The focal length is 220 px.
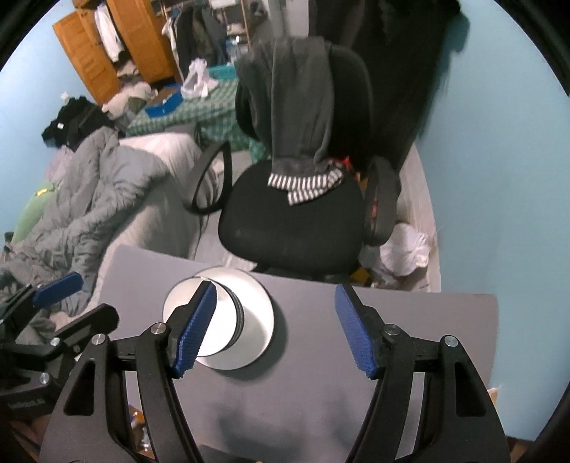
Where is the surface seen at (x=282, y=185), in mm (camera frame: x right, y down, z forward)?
(21, -156, 736)

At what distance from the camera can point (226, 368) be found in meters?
0.29

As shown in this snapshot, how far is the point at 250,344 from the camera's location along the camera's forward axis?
0.981 feet

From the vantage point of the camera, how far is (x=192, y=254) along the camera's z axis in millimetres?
1181

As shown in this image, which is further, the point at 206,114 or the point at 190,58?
the point at 190,58

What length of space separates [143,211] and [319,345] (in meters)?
0.87

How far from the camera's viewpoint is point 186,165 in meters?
1.05

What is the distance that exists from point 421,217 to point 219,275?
2.766 feet

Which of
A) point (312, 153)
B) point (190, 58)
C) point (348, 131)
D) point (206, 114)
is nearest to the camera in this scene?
point (348, 131)

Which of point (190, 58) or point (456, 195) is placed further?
point (190, 58)

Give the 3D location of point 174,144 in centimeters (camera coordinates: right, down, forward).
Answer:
(-53.4, -45.5, 99.8)

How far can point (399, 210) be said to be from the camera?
1058 millimetres

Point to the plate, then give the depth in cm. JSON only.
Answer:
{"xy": [257, 306], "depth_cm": 33.7}

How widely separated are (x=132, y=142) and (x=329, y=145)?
1141 mm

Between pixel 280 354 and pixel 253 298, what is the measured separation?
111mm

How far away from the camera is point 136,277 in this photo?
0.42 m

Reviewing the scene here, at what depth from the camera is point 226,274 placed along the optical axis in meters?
0.36

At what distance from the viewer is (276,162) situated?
30.10 inches
